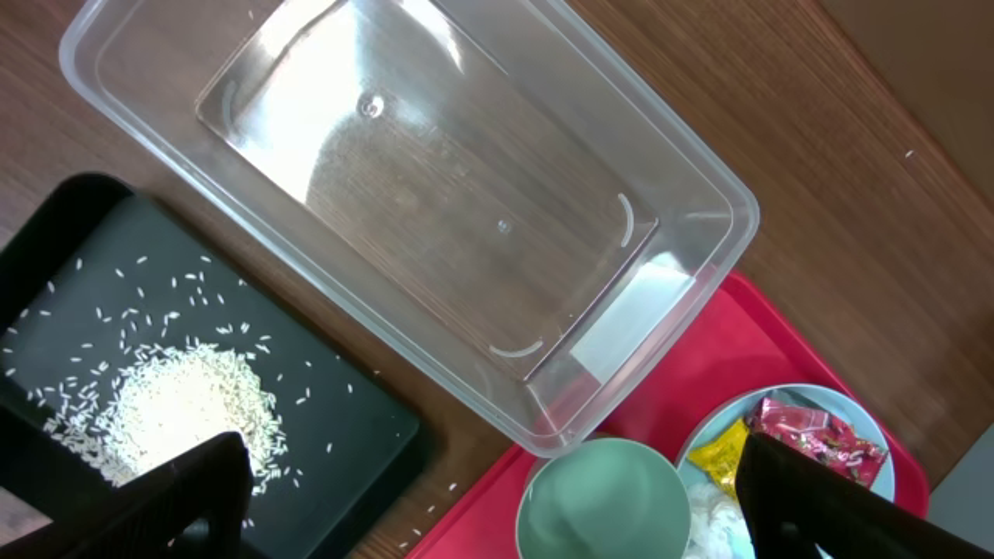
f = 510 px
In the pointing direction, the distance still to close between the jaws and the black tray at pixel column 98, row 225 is 23.5 cm.
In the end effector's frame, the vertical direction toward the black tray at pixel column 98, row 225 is down.
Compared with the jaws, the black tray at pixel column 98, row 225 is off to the left.
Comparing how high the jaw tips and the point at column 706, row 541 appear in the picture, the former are higher.
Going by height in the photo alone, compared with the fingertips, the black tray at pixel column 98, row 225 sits higher.
